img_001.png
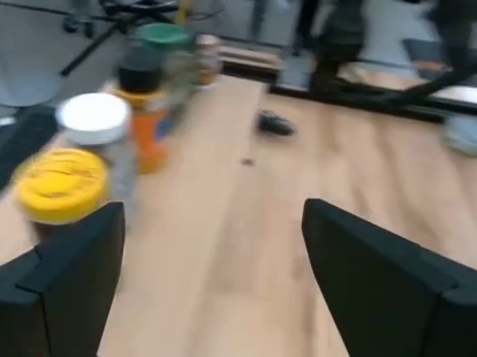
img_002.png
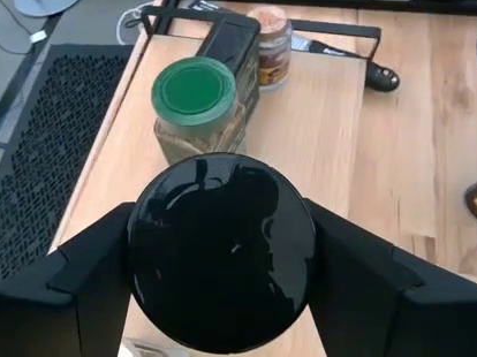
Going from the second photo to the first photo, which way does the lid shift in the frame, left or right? left
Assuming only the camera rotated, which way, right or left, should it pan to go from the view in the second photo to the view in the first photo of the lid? right
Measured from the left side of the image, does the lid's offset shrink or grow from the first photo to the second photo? grow
